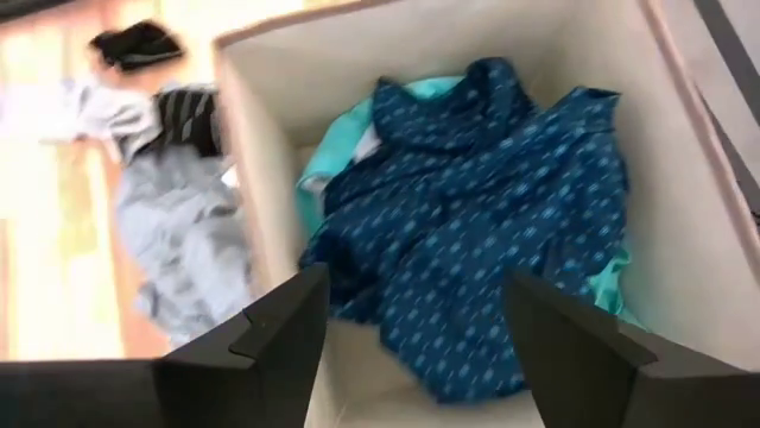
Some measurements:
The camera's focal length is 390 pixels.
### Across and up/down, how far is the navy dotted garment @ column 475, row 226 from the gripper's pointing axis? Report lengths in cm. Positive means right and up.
[+4.7, -3.3]

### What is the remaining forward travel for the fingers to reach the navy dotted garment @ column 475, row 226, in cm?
12.4

